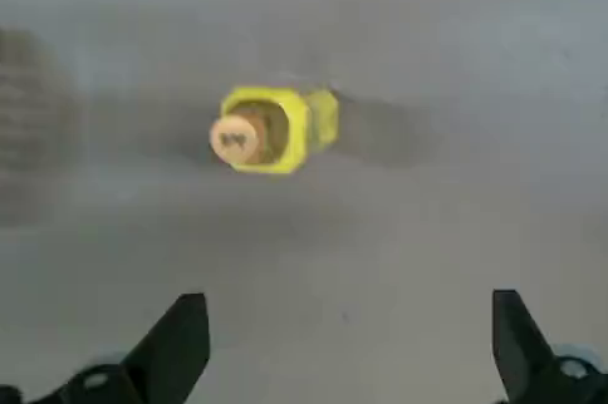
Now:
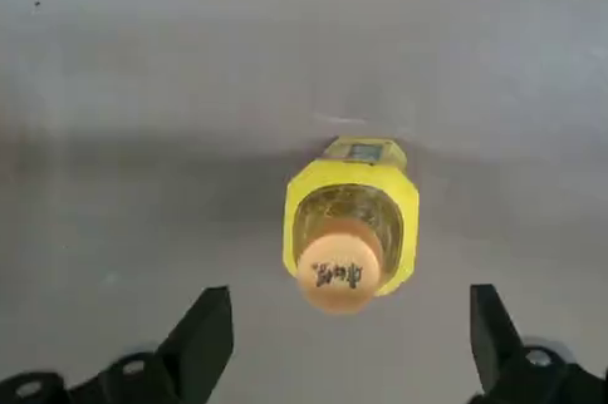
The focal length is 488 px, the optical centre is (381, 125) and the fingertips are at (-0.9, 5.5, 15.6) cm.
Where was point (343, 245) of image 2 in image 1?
[237, 123]
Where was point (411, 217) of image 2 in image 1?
[298, 119]
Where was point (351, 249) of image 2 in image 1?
[241, 125]
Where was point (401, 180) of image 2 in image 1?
[292, 95]
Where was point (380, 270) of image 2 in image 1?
[260, 140]
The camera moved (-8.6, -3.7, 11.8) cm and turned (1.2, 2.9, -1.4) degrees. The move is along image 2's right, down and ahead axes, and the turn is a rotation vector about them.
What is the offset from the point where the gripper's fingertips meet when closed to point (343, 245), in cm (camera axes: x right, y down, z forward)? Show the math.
Match in image 1: (237, 123)
Lens distortion: small
Without the rotation = (237, 123) rotated by (-1.2, -2.9, 1.4) degrees = (210, 129)
Shift in x = 210 - 343 = -133 px
Pixels from centre = 210 - 381 = -171 px
Depth = (focal length * move right - pixels from centre * move ahead) / shift = (488 * (-8.6) - (-171) * 11.8) / (-133) = (-4196.8 - (-2017.8)) / (-133) = -2179 / (-133) = 16.4 cm
Right of the camera = (x - centre x) * depth / focal length = (343 - 381) * 16.4 / 488 = -1.3 cm
Down from the camera = (y - centre y) * depth / focal length = (245 - 125) * 16.4 / 488 = 4.0 cm
Offset = (right, down, depth) - fingertips = (-1.3, 4.0, 16.4) - (-0.9, 5.5, 15.6) = (-0.4, -1.5, 0.8) cm
Between the fingers? maybe
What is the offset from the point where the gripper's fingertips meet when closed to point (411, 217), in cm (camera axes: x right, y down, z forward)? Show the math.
Match in image 1: (298, 119)
Lens distortion: small
Without the rotation = (298, 119) rotated by (-1.2, -2.9, 1.4) degrees = (272, 127)
Shift in x = 272 - 411 = -139 px
Pixels from centre = 272 - 381 = -109 px
Depth = (focal length * move right - pixels from centre * move ahead) / shift = (488 * (-8.6) - (-109) * 11.8) / (-139) = (-4196.8 - (-1286.2)) / (-139) = -2910.6 / (-139) = 20.9 cm
Right of the camera = (x - centre x) * depth / focal length = (411 - 381) * 20.9 / 488 = 1.3 cm
Down from the camera = (y - centre y) * depth / focal length = (217 - 125) * 20.9 / 488 = 3.9 cm
Offset = (right, down, depth) - fingertips = (1.3, 3.9, 20.9) - (-0.9, 5.5, 15.6) = (2.2, -1.6, 5.3) cm
Between the fingers? no
